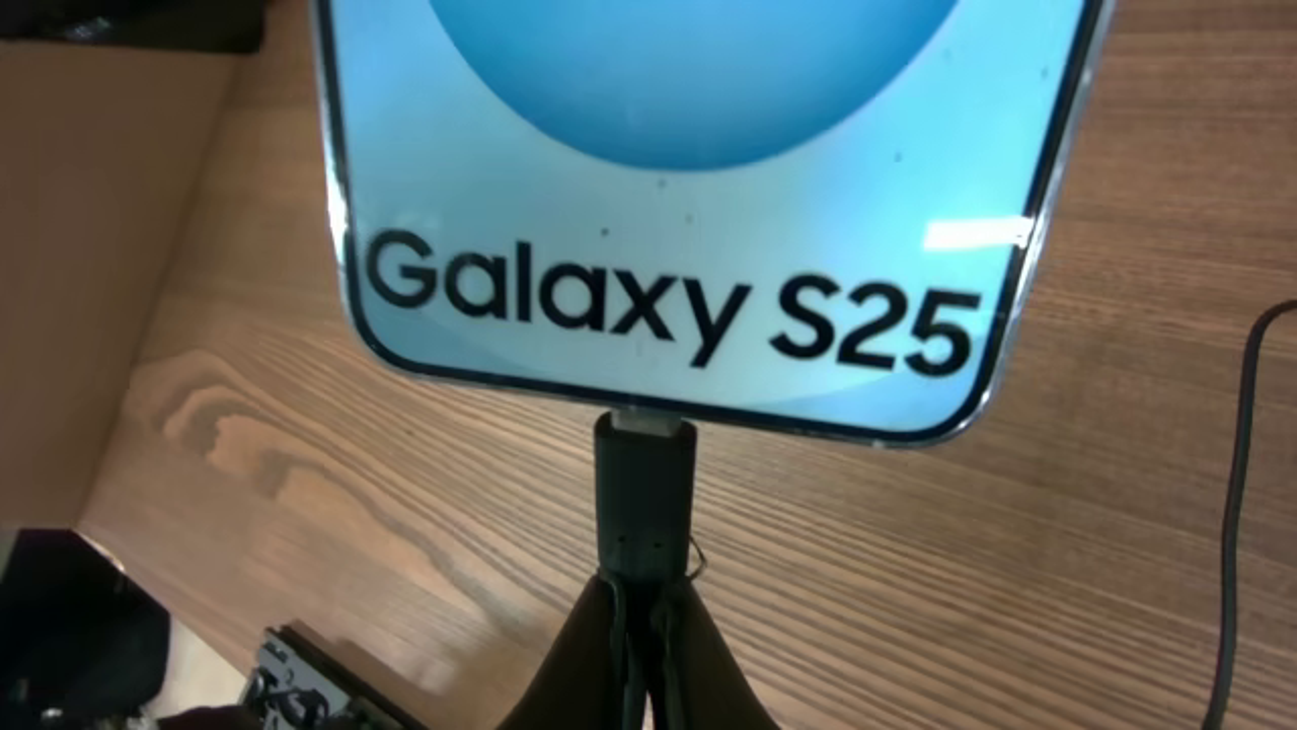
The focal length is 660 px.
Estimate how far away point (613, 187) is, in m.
0.061
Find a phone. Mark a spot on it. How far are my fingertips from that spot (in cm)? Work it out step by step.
Where the fingertips would meet: pixel (640, 605), depth ≈ 9.5 cm
Phone: pixel (692, 203), depth ≈ 6.0 cm
Ahead = object depth − fingertip depth = 6.0 − 9.5 = -3.5 cm
Right of the fingertips ≈ 0.5 cm
Down from the fingertips ≈ -4.9 cm
Distance = √(ahead² + right² + down²) = √((-3.5)² + 0.5² + (-4.9)²) = 6.0 cm
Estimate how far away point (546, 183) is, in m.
0.062
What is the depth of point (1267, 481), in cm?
27.2
